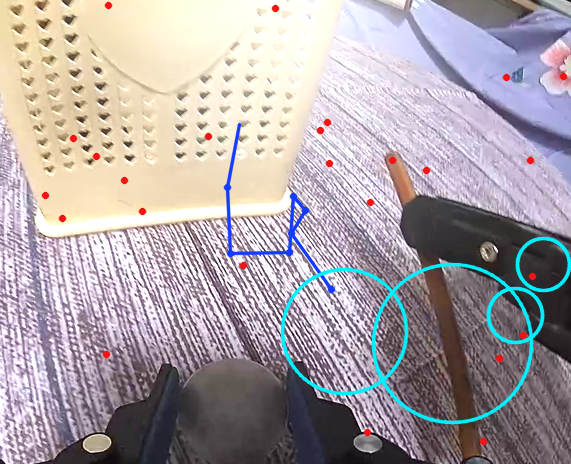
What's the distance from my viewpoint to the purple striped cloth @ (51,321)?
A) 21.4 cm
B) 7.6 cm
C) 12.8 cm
C
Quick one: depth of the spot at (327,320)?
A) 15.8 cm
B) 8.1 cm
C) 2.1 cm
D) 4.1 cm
A
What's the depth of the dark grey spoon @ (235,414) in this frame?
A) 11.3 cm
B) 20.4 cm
A
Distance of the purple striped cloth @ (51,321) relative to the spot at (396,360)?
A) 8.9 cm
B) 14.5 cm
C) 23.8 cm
B
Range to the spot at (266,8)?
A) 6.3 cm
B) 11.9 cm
B
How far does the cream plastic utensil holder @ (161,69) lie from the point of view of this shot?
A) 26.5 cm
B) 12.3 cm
B
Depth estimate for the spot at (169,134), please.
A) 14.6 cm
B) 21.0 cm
A
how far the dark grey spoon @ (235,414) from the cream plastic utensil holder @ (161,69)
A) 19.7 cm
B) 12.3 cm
B
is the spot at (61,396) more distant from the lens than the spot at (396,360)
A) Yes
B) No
B
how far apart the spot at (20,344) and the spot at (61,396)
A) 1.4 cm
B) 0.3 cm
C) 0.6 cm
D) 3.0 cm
D
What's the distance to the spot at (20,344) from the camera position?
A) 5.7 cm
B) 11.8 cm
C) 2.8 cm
B
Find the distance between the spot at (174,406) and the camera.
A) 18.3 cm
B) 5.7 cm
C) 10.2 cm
C
